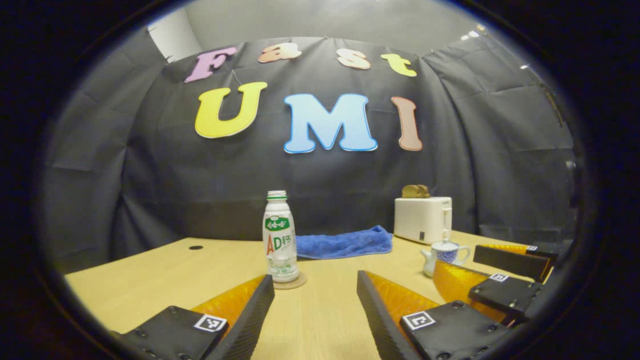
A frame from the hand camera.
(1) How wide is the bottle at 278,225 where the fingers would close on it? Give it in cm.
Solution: approximately 6.3 centimeters
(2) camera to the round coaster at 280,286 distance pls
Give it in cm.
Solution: approximately 33.3 centimeters
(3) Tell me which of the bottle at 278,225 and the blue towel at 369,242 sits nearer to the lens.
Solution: the bottle
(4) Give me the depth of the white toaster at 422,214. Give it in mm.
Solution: approximately 531 millimeters
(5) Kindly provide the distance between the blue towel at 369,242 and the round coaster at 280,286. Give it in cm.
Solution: approximately 32.3 centimeters
